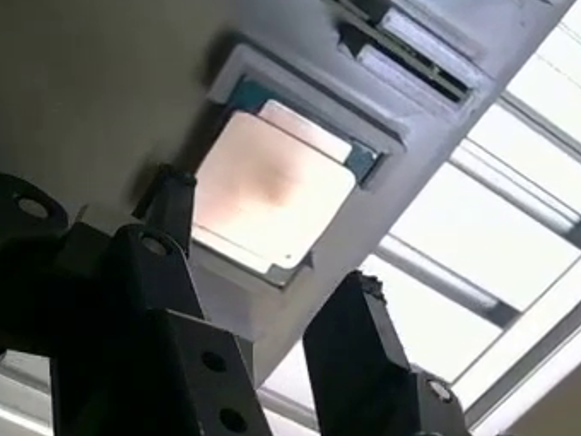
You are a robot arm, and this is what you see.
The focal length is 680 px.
Looking at the picture, what's the actual width of the cpu?
(A) 4.2 centimetres (B) 2.7 centimetres (C) 1.1 centimetres (D) 1.8 centimetres
A
what depth is the cpu at
(A) 11.1 centimetres (B) 34.6 centimetres (C) 61.0 centimetres (D) 19.6 centimetres
D
